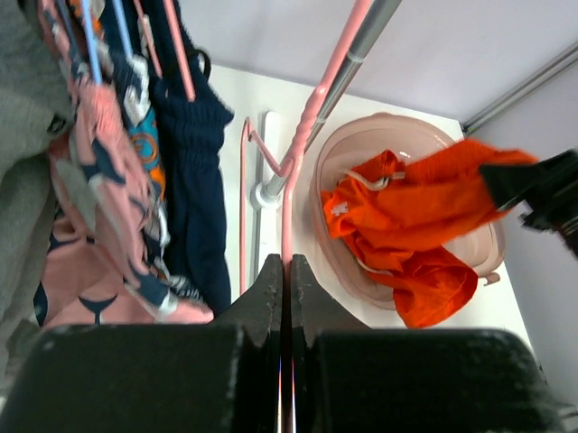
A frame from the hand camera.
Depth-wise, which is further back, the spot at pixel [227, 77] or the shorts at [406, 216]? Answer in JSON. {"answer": "spot at pixel [227, 77]"}
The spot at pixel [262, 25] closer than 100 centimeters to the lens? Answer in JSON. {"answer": true}
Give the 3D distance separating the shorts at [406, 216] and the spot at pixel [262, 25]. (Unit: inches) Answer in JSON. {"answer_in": 17.2}
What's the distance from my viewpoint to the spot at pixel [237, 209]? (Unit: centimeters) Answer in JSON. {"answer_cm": 61.7}
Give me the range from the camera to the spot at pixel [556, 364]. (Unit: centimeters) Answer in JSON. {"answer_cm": 79.2}
